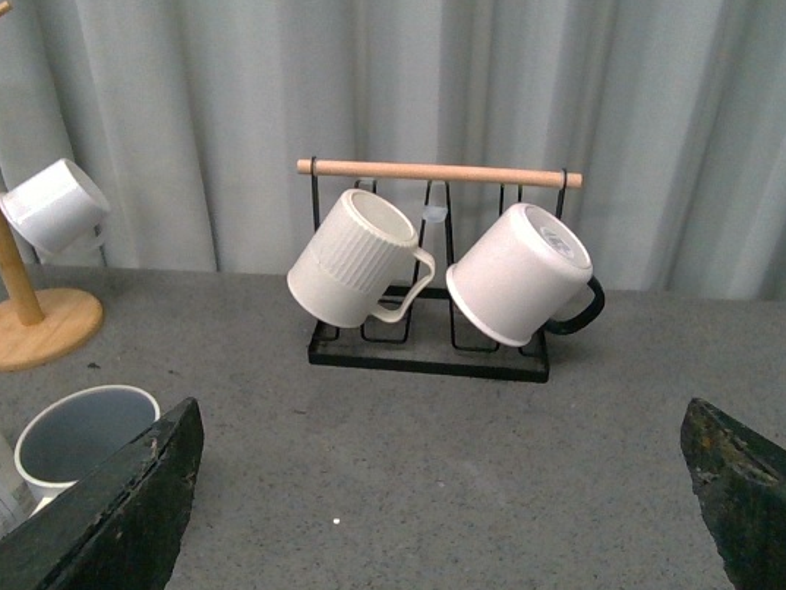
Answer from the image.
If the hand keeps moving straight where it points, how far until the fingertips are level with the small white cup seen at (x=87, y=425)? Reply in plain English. Around 20.6 centimetres to go.
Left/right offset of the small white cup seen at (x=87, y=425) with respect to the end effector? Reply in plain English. About 20.3 centimetres left.
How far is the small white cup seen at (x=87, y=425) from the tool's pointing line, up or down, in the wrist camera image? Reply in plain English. Nudge it 20.2 centimetres down.
